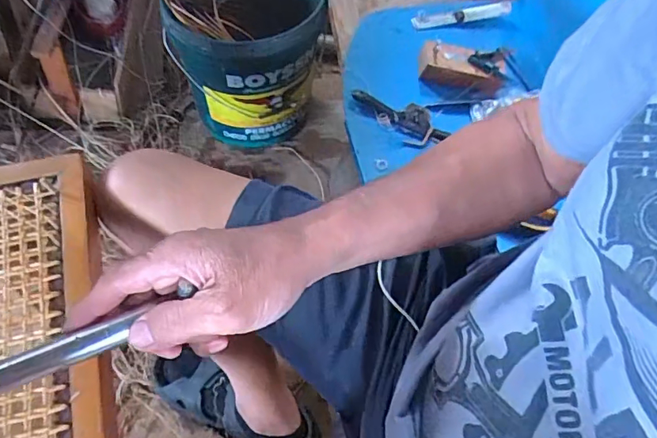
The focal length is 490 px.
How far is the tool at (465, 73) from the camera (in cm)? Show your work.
Opposite edges: (418, 61), (505, 79)
Actual size parallel to the image plane ≈ 14.1 cm
Size in the image = √((505 − 418)² + (79 − 61)²) = 89 px
Depth = focal length × actual size / size in the image = 490 × 14.1 / 89 = 77.6 cm
